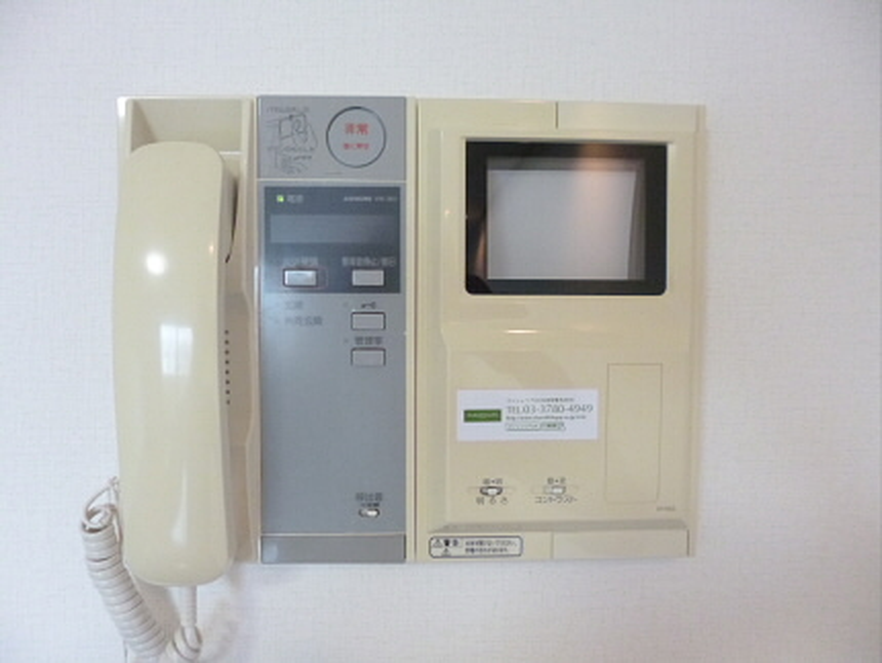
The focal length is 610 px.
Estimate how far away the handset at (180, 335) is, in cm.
29.1
